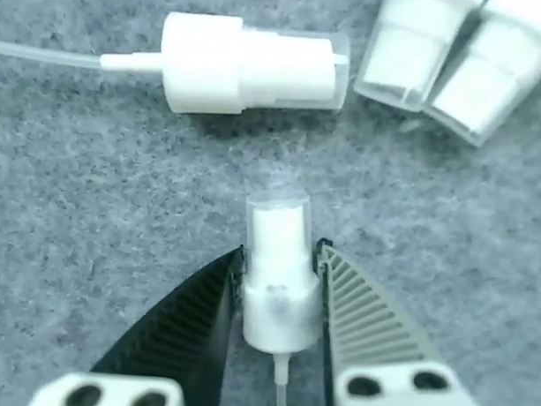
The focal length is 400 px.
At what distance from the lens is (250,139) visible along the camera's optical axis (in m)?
0.139

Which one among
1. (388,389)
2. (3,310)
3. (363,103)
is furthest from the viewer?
(3,310)

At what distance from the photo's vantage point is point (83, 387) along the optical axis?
7.5 centimetres

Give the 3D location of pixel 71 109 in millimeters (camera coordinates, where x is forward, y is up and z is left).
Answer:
(139, 33, 69)

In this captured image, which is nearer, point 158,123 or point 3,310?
point 158,123

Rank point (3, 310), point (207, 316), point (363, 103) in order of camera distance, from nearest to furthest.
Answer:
1. point (207, 316)
2. point (363, 103)
3. point (3, 310)

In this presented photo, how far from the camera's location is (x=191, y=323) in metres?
0.099

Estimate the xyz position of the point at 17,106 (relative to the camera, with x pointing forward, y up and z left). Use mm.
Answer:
(141, 34, 89)

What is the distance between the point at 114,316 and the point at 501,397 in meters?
0.163

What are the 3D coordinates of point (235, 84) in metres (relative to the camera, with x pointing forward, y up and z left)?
(0.119, 0.035, 0.011)

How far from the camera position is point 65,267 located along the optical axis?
15.7 cm

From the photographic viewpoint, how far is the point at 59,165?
146mm

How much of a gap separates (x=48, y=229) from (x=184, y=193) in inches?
2.17

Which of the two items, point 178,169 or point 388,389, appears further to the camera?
point 178,169

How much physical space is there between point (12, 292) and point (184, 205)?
82mm

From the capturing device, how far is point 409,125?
0.136m

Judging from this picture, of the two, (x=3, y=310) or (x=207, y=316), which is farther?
(x=3, y=310)

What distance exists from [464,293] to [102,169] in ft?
0.471

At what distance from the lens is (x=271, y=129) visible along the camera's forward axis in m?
0.138

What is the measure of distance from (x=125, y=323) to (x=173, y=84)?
9.9 centimetres

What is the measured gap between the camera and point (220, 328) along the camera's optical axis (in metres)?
0.104

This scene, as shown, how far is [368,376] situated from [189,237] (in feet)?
0.299

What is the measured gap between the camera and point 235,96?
121 mm
